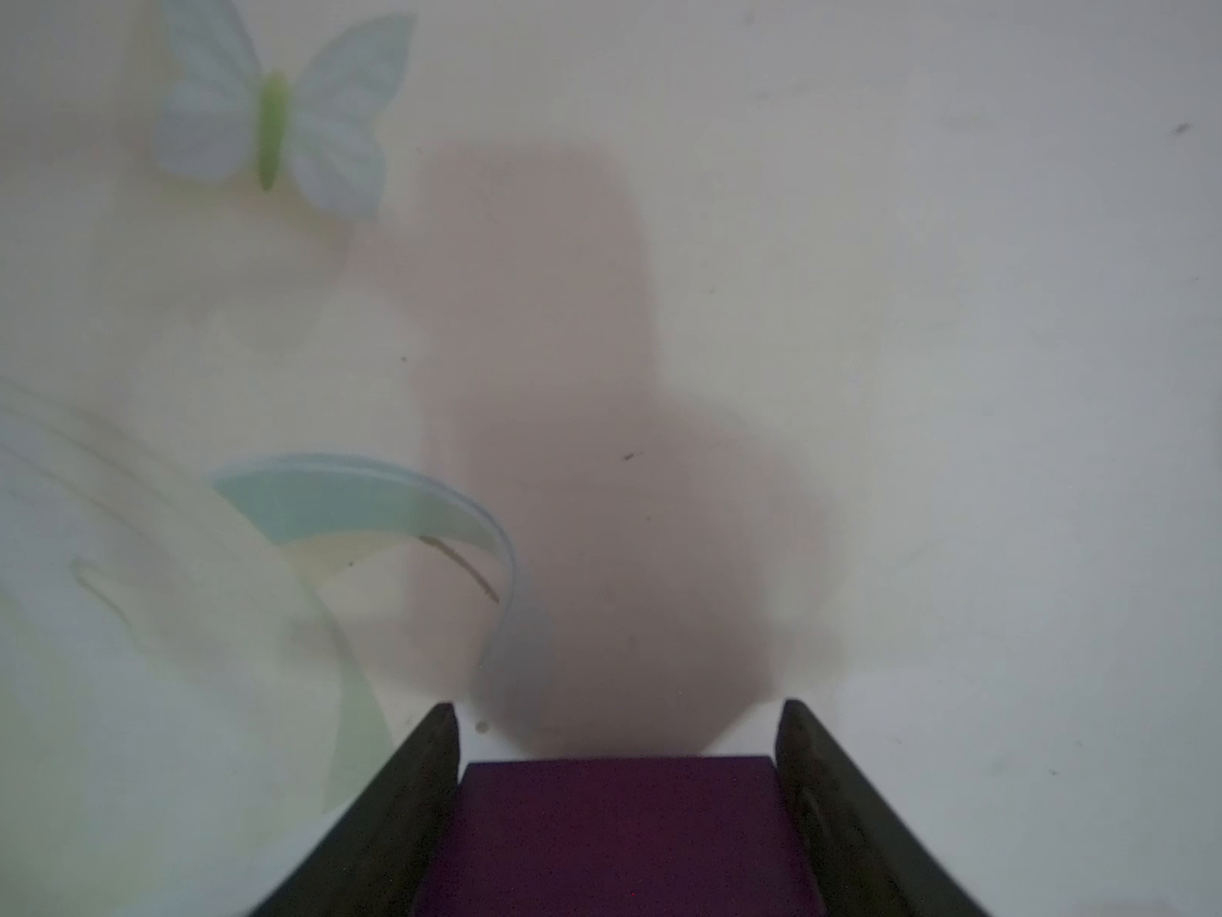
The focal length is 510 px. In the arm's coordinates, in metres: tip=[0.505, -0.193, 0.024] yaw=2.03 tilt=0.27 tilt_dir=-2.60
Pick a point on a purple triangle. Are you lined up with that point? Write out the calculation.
Purple triangle: pixel (622, 833)
Going straight down, the gripper lands at: (624, 692)
Gap right in the picture ≈ 0.000 m
Gap up in the picture ≈ -0.008 m
Picture right, in the arm's axes = (cos(yaw), sin(yaw)) = (cos(2.03), sin(2.03)) = (-0.443, 0.896)
Picture up, in the arm's axes = (-sin(yaw), cos(yaw)) = (-0.896, -0.443)
Move = gap right · picture right + gap up · picture up = 0.000 · (-0.443, 0.896) + (-0.008) · (-0.896, -0.443) = (0.007, 0.004) m
Target = tip + move = (0.505, -0.193) + (0.007, 0.004) = (0.512, -0.189) m
Length of the move = √(0.007² + 0.004²) = 0.008 m
Lined up (within 0.02 m)? 0.008 < 0.02, so yes
